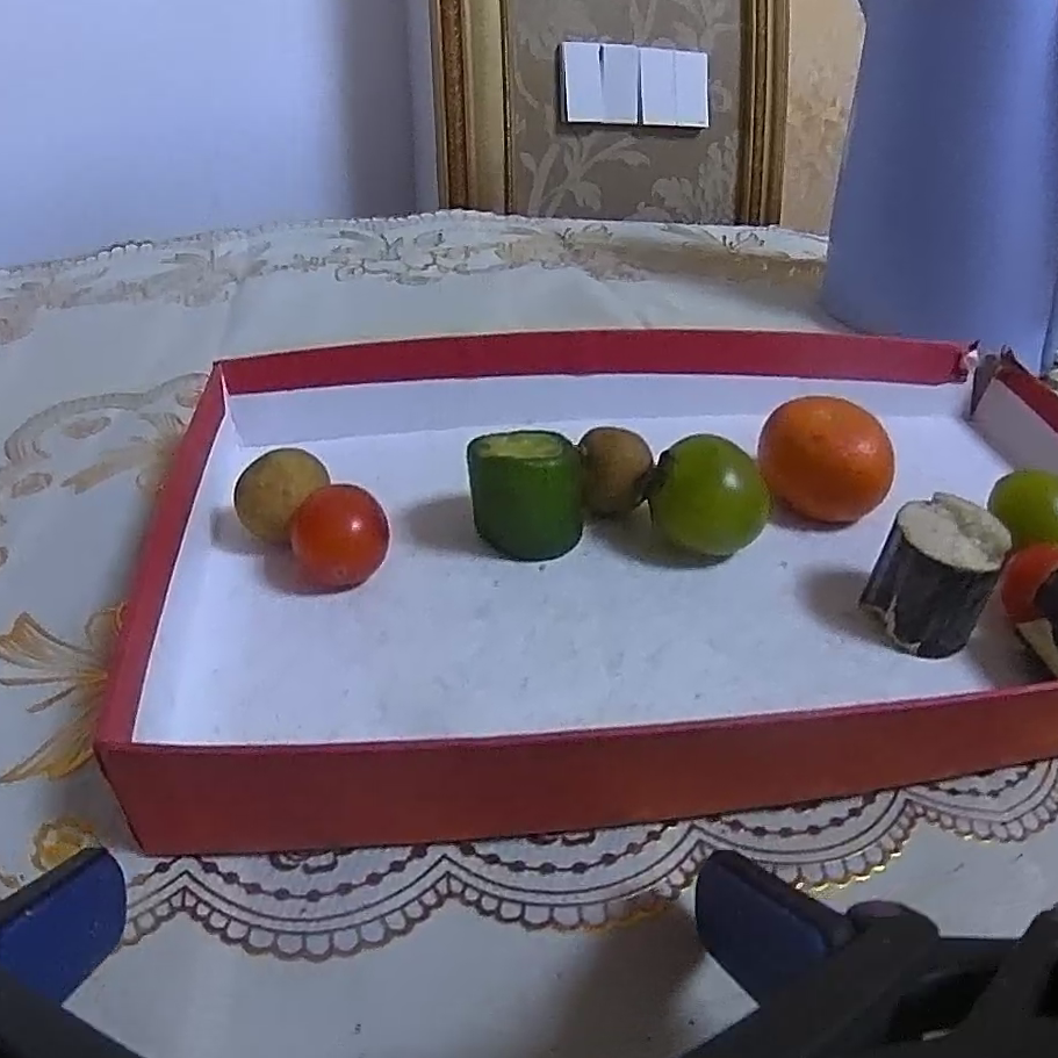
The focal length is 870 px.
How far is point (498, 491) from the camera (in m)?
0.227
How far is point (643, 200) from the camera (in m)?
0.828
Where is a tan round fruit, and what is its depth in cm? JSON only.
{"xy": [283, 475], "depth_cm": 23.7}
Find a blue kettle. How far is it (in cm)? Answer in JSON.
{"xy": [967, 155], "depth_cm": 30.6}
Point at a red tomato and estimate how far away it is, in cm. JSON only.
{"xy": [342, 532], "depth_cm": 22.3}
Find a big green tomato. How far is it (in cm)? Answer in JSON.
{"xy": [710, 501], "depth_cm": 22.1}
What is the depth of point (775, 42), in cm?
72.0
